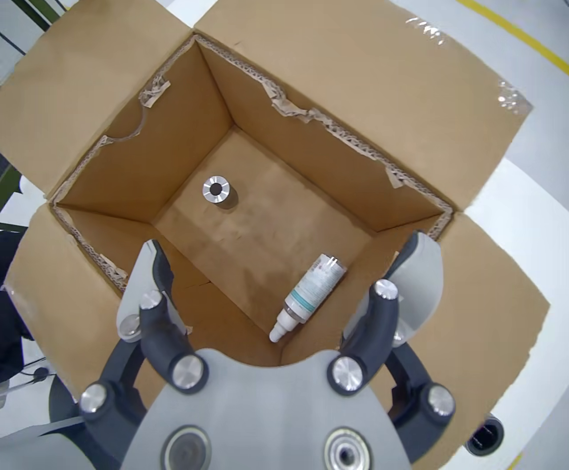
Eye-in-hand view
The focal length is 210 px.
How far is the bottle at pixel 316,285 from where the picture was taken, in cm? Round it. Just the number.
28

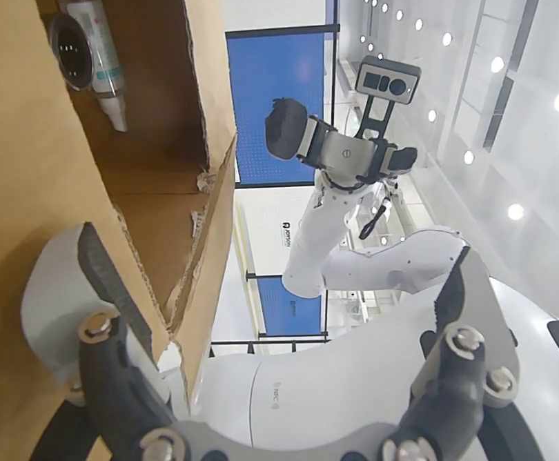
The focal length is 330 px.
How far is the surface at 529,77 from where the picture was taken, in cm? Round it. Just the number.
415

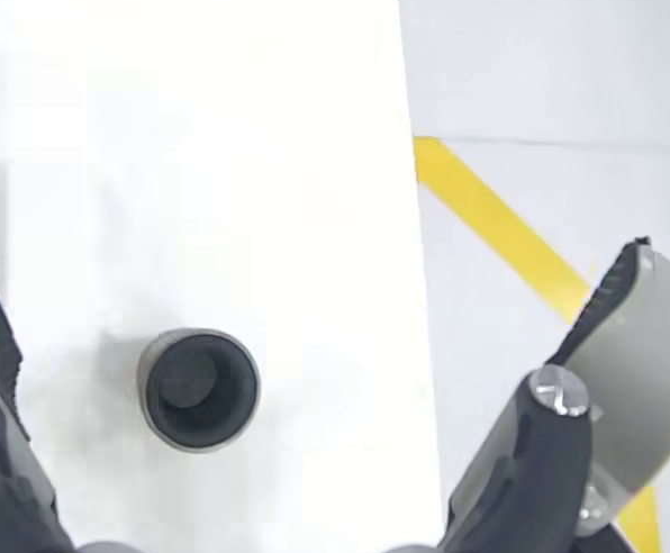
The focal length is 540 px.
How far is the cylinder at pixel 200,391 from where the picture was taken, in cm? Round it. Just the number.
24

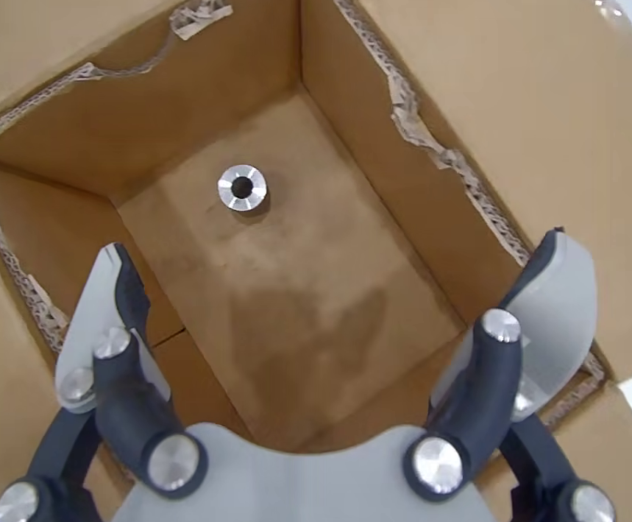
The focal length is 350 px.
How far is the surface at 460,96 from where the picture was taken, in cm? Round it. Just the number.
17

